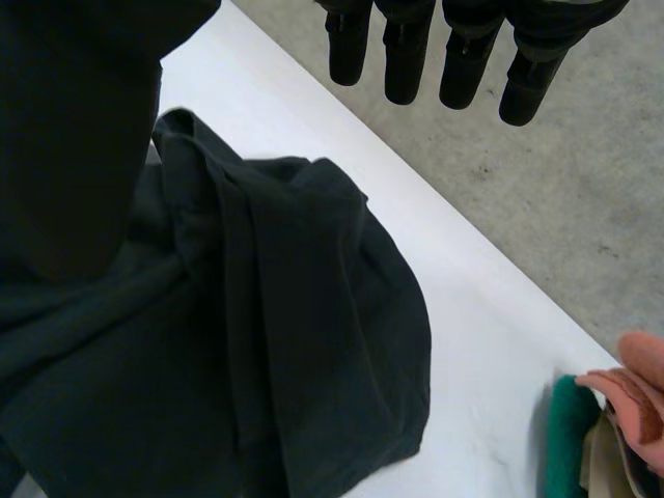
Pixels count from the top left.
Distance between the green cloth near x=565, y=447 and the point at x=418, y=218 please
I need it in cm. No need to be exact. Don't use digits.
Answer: thirty-two centimetres
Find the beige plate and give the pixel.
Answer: no beige plate visible
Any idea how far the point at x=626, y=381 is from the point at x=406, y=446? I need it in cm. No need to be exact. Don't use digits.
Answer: eighteen centimetres
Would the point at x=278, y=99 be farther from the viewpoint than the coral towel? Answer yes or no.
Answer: yes
